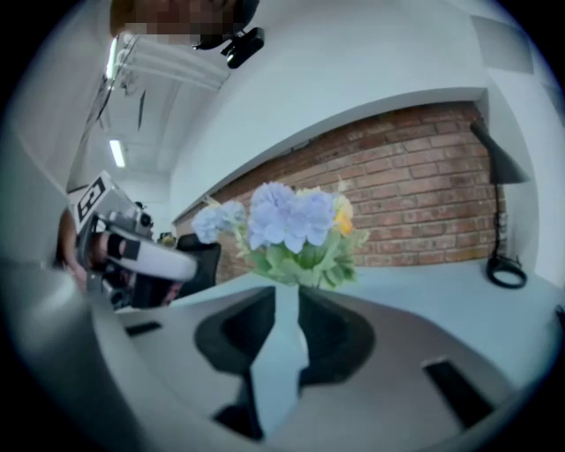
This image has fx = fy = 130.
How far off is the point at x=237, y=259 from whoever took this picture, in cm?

The depth is 118.8 centimetres.

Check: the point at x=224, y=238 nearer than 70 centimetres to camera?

No

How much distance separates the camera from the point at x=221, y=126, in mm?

Approximately 1056 millimetres.

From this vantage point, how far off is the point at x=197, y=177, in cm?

About 146.0 centimetres.

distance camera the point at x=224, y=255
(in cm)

I'd say 134.7 centimetres.

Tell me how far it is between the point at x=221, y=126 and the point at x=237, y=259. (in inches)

roughly 50.9 inches

